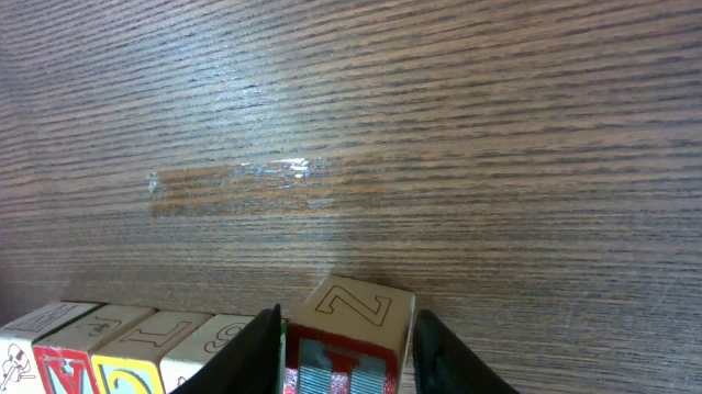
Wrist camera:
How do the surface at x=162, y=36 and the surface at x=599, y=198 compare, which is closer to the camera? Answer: surface at x=599, y=198
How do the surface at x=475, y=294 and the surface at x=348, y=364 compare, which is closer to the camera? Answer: surface at x=348, y=364
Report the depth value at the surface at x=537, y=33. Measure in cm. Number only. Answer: 8.7
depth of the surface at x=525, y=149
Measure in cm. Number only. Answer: 9.3
